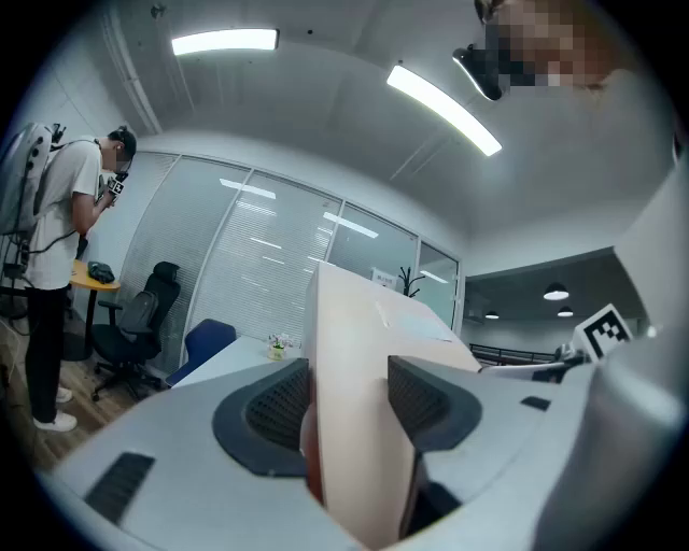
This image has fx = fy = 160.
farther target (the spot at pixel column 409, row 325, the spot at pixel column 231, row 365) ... spot at pixel column 231, row 365
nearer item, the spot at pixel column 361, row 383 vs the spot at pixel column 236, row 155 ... spot at pixel column 361, row 383
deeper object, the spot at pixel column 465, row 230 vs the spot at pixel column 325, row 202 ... spot at pixel column 465, row 230
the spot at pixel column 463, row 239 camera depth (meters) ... 2.36
